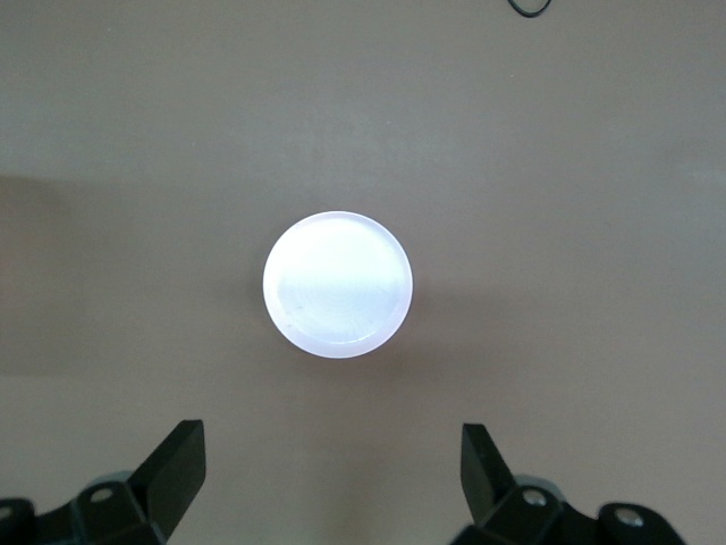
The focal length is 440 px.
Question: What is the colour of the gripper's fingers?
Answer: The gripper's fingers are black.

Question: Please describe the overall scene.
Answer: A single round, white, dish-like object rests near the centre of a plain greyish-beige surface marked by soft shadows. Two dark gripper fingers with visible screws extend into view from the lower left and lower right. A small section of a dark, curved, cord-like item is visible at the top edge, towards the right.

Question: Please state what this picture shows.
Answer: The picture shows a bright white round object, resembling a plate or shallow dish, on a plain greyish-beige surface, with two gripper fingers at the lower edge.

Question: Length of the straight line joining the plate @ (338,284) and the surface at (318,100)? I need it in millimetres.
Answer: approximately 225 mm

